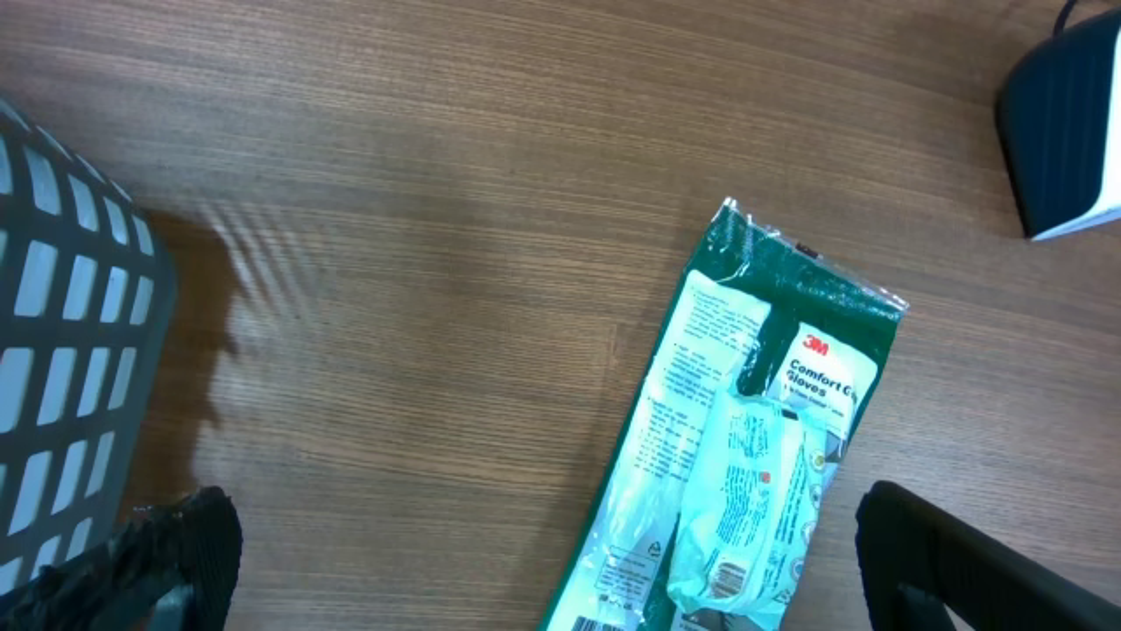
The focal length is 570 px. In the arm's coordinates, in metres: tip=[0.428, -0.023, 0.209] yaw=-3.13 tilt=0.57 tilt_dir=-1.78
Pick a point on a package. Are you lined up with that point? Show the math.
Package: pixel (773, 318)
Spot straight below the gripper: (501, 418)
Offset right in the picture ≈ 0.153 m
Offset up in the picture ≈ 0.057 m
Picture right, in the arm's axes = (cos(yaw), sin(yaw)) = (cos(-3.13), sin(-3.13)) = (-1.000, -0.012)
Picture up, in the arm's axes = (-sin(yaw), cos(yaw)) = (0.012, -1.000)
Move = offset right × picture right + offset up × picture up = 0.153 × (-1.000, -0.012) + 0.057 × (0.012, -1.000) = (-0.152, -0.059) m
Goal = tip + move = (0.428, -0.023) + (-0.152, -0.059) = (0.276, -0.082) m
Length of the move = √((-0.152)² + (-0.059)²) = 0.163 m
Lined up (within 0.02 m)? 0.163 ≥ 0.02, so no
